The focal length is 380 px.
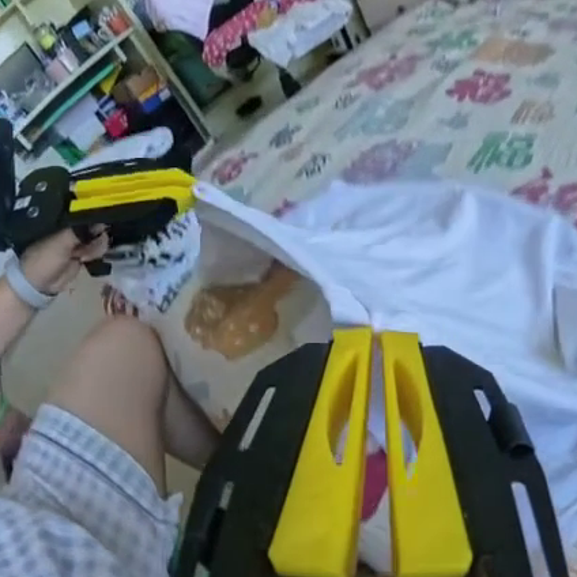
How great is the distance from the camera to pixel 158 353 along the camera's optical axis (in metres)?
0.646

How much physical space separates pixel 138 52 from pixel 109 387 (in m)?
2.451

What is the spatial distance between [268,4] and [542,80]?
1583mm

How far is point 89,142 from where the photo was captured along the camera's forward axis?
2.464m

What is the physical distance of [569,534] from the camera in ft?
0.703

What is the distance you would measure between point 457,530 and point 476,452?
0.061 ft

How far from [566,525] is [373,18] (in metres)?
2.406

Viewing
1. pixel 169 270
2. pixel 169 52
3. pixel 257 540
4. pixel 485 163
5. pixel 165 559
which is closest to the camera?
pixel 257 540

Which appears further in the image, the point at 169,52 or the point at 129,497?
the point at 169,52

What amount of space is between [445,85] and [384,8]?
1.507 meters

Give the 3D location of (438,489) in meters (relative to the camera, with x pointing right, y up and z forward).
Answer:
(0.027, -0.038, 0.062)

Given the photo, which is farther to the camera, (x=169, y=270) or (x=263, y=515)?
(x=169, y=270)

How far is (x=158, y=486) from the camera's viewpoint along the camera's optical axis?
460 millimetres

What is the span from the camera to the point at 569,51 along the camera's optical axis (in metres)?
0.644

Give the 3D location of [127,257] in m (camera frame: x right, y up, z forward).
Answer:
(-0.298, 0.061, 0.693)

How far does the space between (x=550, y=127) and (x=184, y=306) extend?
0.690 metres

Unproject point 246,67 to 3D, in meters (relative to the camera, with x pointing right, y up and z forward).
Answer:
(-0.217, 0.973, 1.585)

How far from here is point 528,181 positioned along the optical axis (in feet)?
1.511

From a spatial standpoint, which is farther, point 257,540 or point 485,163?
point 485,163

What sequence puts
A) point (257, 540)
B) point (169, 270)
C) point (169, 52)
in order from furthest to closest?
point (169, 52) → point (169, 270) → point (257, 540)

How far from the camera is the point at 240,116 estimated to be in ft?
8.919

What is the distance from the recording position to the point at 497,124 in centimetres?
57.3

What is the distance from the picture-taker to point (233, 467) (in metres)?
0.075
